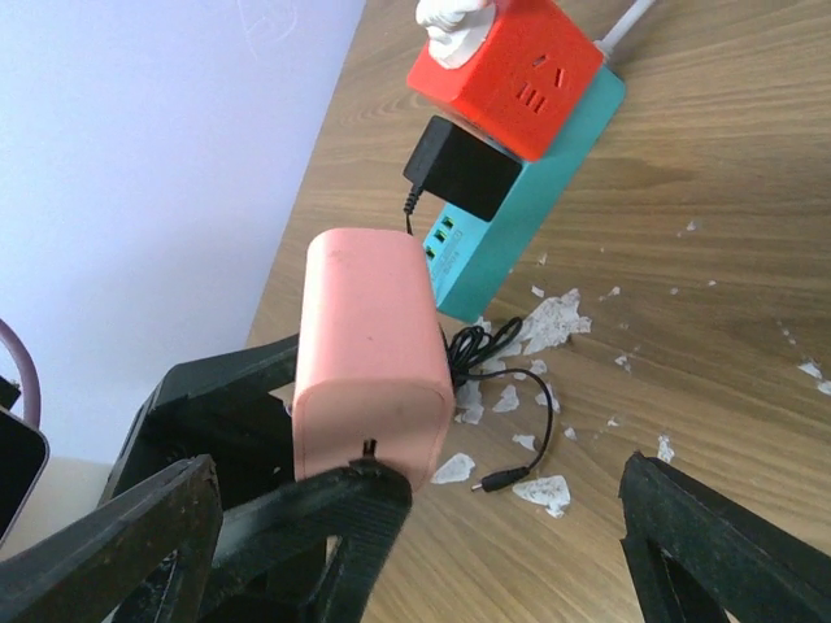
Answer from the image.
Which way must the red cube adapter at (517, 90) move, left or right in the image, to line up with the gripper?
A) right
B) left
B

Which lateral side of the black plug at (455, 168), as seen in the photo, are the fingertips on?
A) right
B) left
B

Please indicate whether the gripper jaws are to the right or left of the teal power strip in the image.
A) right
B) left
B

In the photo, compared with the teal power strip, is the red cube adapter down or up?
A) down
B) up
B

